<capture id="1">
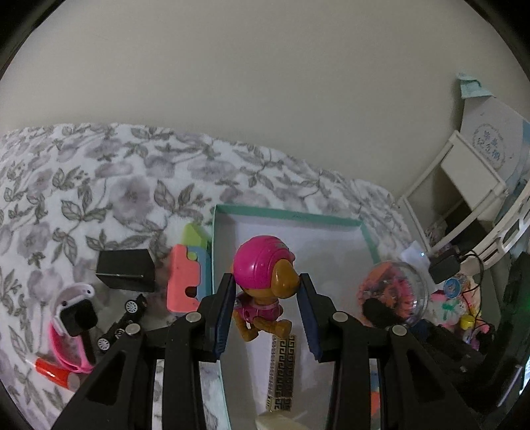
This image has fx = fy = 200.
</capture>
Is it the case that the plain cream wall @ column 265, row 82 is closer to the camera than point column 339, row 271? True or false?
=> False.
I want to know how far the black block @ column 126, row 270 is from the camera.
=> About 5.6 inches.
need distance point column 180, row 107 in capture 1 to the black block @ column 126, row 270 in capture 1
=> That's roughly 12.9 inches.
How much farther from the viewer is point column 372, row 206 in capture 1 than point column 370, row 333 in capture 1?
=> By about 13.1 inches.
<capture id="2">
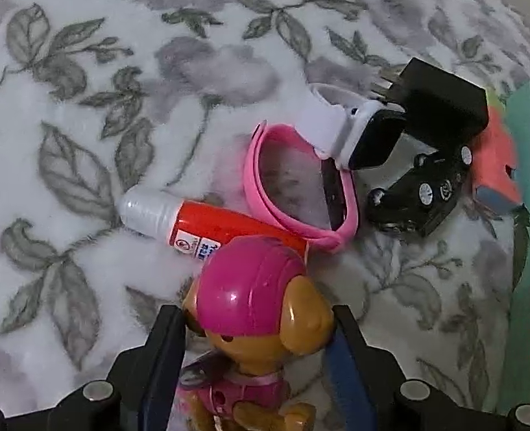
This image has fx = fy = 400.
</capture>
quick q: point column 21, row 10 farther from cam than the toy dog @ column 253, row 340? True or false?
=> True.
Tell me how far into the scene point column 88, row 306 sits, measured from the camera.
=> The depth is 5.8 inches.
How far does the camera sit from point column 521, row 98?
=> Close to 10.0 inches.
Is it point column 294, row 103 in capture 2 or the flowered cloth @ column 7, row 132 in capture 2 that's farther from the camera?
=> Point column 294, row 103 in capture 2 is more distant.
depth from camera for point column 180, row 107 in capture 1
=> 12.7 inches.
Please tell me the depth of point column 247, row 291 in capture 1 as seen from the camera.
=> Somewhere near 4.3 inches.
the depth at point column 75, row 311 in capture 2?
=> 5.7 inches or so.
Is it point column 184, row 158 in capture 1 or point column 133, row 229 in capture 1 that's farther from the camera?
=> The farther one is point column 184, row 158 in capture 1.
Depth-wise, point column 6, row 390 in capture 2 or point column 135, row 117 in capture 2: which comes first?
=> That's point column 6, row 390 in capture 2.
